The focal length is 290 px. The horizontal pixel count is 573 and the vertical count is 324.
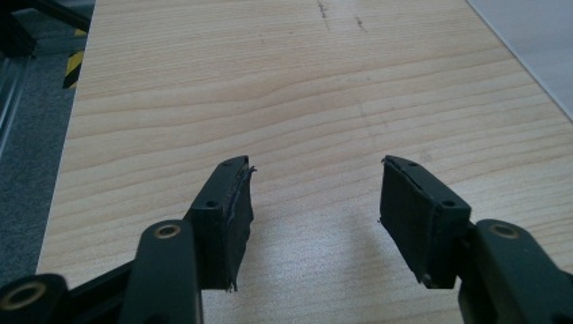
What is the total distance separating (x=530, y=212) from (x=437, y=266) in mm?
81

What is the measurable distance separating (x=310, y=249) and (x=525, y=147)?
0.113 m

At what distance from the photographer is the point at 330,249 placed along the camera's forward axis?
0.377 ft

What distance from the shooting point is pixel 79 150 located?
13.8 centimetres

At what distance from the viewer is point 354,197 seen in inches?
4.95

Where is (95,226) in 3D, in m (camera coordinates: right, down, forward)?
(-0.079, 0.026, 0.120)

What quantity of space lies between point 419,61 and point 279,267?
0.137 metres

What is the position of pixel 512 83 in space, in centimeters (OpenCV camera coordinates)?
(12.2, -4.3, 15.7)

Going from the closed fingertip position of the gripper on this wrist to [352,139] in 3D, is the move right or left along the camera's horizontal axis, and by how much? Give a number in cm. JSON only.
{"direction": "right", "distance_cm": 2.2}

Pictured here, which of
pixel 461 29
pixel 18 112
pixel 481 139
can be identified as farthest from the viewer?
pixel 18 112

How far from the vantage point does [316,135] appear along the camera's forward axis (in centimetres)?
14.2

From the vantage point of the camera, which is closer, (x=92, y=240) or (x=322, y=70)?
(x=92, y=240)

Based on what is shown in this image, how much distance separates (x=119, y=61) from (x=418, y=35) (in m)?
0.179

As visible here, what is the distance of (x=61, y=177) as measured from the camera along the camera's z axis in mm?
131

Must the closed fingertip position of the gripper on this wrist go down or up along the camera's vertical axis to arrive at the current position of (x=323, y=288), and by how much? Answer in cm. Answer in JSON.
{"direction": "down", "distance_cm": 3.9}

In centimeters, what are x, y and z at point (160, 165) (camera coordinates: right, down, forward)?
(-5.8, 0.1, 13.4)

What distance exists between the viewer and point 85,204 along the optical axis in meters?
0.125

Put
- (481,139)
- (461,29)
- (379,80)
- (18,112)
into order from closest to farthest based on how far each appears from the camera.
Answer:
(481,139) < (379,80) < (461,29) < (18,112)

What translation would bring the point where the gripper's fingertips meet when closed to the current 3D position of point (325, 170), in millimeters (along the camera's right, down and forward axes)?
(8, -4, 19)

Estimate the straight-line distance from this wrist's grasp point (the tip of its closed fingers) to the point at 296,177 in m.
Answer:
0.018

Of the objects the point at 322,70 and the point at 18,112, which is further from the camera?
the point at 18,112

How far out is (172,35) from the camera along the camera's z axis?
180 mm

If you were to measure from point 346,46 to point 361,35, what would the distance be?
14mm

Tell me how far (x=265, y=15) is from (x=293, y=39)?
0.100ft

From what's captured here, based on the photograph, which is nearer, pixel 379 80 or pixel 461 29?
pixel 379 80

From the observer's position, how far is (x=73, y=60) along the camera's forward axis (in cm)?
98.2

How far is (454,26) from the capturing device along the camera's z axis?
182 mm
